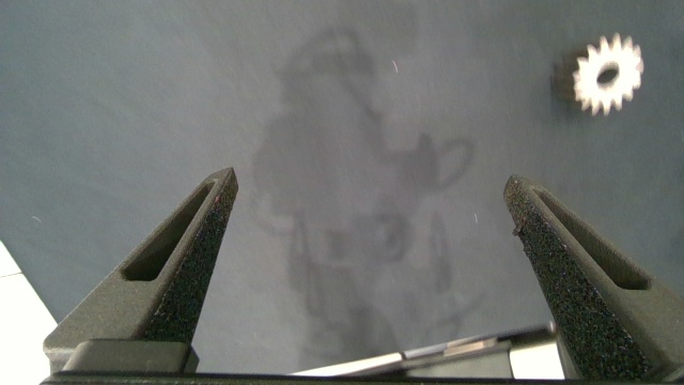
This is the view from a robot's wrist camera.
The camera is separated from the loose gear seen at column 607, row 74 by 221 millimetres.
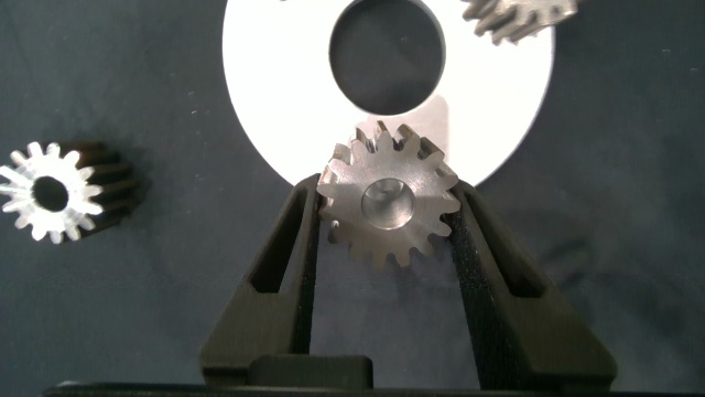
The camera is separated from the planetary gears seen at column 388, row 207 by 111 millimetres.
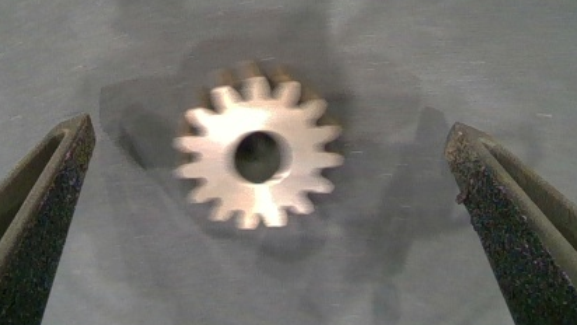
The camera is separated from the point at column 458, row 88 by 148 millimetres.
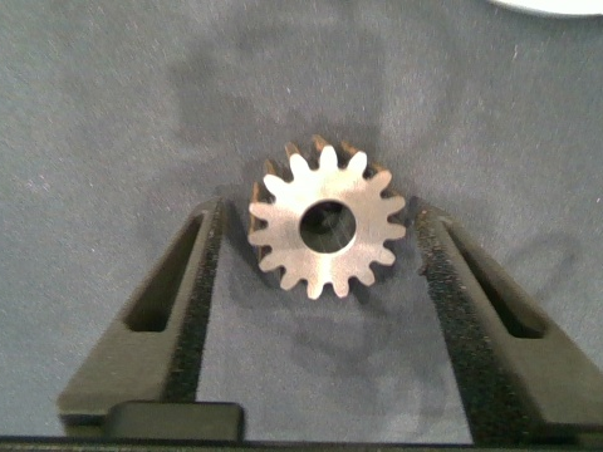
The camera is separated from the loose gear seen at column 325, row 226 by 124 millimetres.
